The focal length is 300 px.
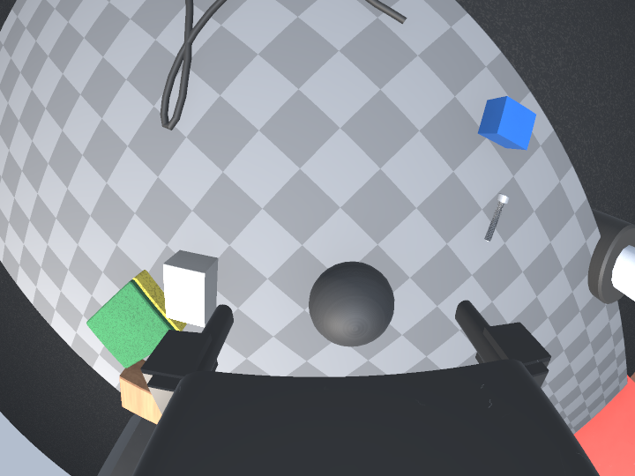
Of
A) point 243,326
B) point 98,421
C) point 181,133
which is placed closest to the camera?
point 181,133

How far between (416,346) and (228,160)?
0.21 meters

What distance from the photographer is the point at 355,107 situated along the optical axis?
0.591 ft

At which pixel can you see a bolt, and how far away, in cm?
(497, 213), 19.2 cm

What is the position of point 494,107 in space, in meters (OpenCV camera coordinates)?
(0.119, -0.088, 0.162)

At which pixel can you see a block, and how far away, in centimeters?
[190,287], 19.2 centimeters

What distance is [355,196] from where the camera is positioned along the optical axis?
0.20m

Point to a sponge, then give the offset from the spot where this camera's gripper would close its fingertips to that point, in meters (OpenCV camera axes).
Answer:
(133, 320), offset (-0.165, 0.034, 0.082)

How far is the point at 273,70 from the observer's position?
0.17 meters

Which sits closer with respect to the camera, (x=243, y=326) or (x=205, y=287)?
(x=205, y=287)

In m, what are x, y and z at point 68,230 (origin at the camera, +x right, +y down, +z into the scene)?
(-0.236, -0.007, 0.212)

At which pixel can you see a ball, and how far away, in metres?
[351, 304], 0.164 metres

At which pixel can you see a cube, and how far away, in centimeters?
(507, 122), 15.3 centimeters

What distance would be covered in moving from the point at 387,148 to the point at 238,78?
11.1 centimetres

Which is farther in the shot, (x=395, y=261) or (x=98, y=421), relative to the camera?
(x=98, y=421)

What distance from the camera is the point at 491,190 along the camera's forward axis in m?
0.19

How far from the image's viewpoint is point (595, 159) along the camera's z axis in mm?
725

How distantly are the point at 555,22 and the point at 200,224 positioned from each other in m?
1.22

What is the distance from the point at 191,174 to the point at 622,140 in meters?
1.44

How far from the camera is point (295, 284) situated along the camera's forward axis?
0.721 feet

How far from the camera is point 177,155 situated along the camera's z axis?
0.629 feet

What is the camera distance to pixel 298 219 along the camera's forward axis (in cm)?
20.5
